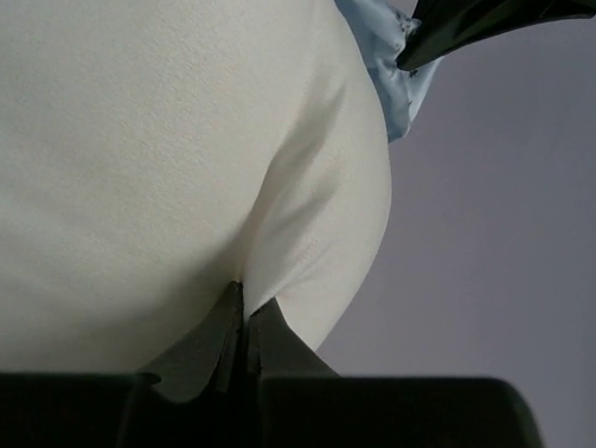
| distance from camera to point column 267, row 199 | 146mm |
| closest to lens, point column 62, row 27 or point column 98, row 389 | point column 98, row 389 |
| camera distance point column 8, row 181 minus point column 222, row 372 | 47mm |
